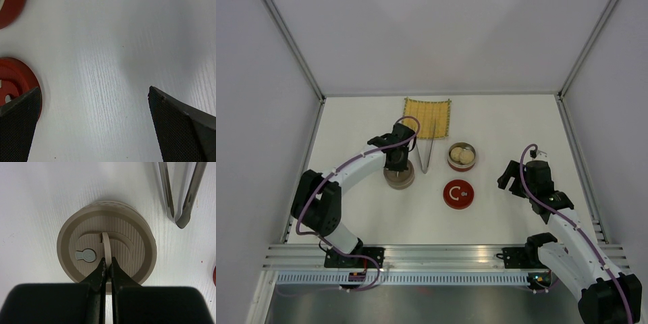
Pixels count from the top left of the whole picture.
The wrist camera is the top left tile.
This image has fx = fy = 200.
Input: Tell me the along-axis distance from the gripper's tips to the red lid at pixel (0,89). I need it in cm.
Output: 7.0 centimetres
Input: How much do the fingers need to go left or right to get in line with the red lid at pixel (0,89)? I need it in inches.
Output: left by 5.1 inches
